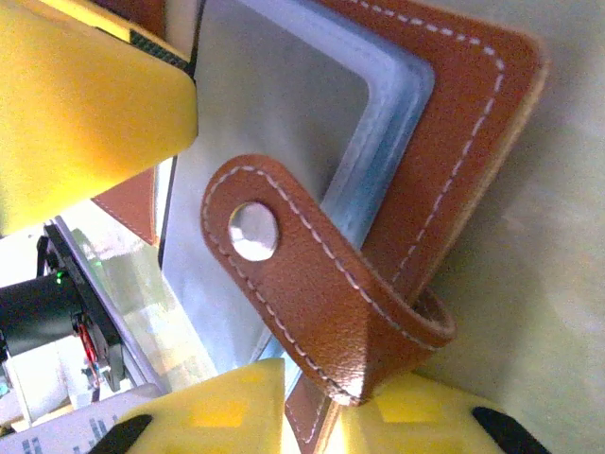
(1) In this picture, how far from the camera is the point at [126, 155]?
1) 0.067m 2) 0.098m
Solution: 1
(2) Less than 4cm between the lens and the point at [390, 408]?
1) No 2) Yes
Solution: 1
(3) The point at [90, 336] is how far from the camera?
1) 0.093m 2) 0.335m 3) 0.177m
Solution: 2
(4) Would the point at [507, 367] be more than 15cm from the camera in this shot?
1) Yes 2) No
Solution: 2
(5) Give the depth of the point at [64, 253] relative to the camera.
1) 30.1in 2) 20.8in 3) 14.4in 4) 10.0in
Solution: 3
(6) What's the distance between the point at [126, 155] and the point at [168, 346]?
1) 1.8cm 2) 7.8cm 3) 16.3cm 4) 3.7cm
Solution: 3
